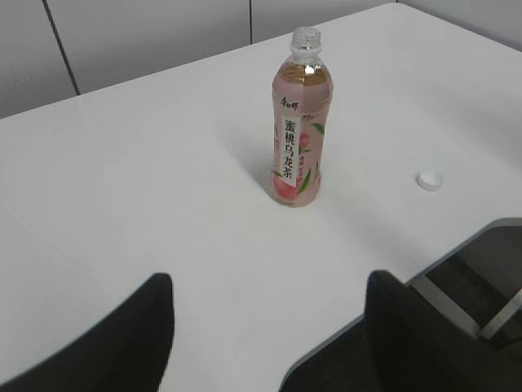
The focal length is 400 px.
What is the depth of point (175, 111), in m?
0.640
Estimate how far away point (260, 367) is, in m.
0.355
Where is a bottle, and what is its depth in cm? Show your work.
Location: (302, 86)
Edges: (274, 116), (326, 117)
Span in pixels = sqrt((326 - 274)^2 + (117 - 116)^2) = 52 px
Physical span: about 5.3 cm
Distance = focal length * physical span / span in pixels = 400 * 5.3 / 52 = 40.8 cm
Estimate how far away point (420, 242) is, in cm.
45.8
